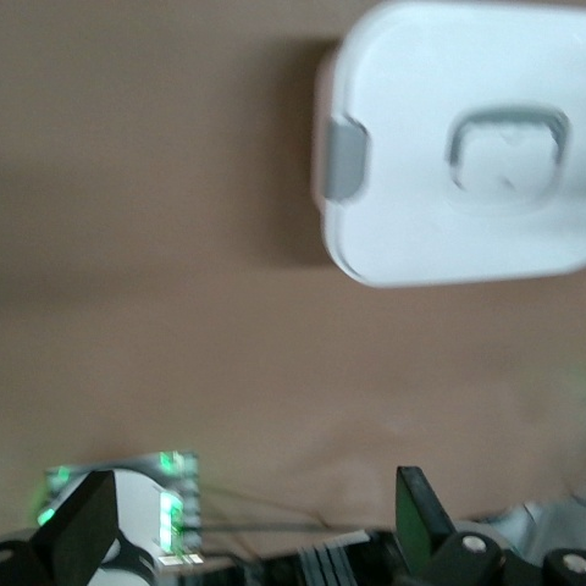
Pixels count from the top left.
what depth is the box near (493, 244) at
47.5 cm.
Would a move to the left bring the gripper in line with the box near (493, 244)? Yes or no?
No.
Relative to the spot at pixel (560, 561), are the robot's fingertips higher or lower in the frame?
Higher.
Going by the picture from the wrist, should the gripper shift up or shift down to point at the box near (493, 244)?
Up.
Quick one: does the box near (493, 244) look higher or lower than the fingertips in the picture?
Higher.
